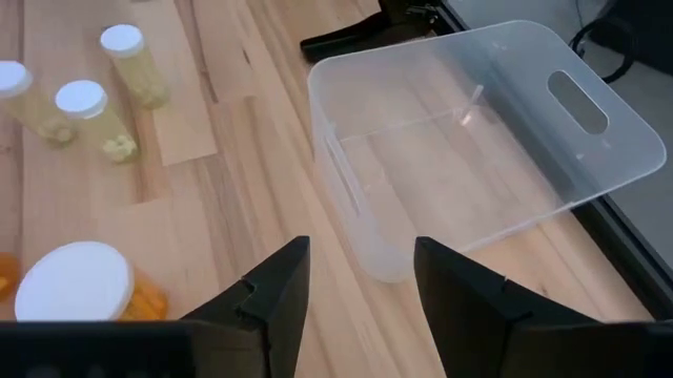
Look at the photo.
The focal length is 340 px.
Increasing the gripper's distance from the round white cap @ <122, 41> requires a lateral move to the right.
Compared with the jaws, the slim bottle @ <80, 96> is further to the left in the image.
The vertical direction in the image that takes the gripper away from the slim bottle is down.
Gripper direction (vertical, image) to get away from the round white cap @ <122, 41>: down.
